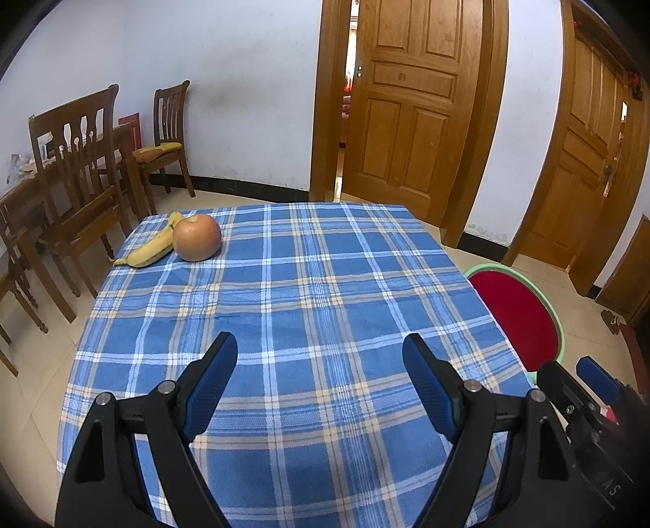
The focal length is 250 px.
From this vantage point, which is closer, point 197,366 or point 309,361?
point 197,366

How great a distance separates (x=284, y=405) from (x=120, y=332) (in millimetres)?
219

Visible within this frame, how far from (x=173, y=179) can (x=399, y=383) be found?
7.319ft

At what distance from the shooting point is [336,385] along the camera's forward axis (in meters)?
0.22

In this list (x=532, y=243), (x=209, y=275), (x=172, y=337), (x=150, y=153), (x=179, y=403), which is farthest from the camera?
(x=532, y=243)

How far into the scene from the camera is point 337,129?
1375 millimetres

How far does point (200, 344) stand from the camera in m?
0.23

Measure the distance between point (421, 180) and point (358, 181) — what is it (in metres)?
0.47

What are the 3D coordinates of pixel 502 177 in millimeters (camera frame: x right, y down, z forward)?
(987, -502, 1042)

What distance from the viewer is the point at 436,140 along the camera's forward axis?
127.7 centimetres

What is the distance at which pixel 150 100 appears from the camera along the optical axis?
4.304 feet

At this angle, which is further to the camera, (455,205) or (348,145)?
(348,145)

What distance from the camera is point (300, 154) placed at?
55.22 inches

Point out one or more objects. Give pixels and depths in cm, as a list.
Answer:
- yellow banana peel [152, 249]: 30.8 cm
- blue plaid woven cloth [309, 284]: 31.4 cm
- round orange-red apple [197, 238]: 30.2 cm

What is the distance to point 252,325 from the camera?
0.26m

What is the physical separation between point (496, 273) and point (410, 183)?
51.24 inches

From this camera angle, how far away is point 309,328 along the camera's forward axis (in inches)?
10.47

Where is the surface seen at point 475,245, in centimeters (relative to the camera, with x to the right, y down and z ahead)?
(95.1, -14.5, 134.6)
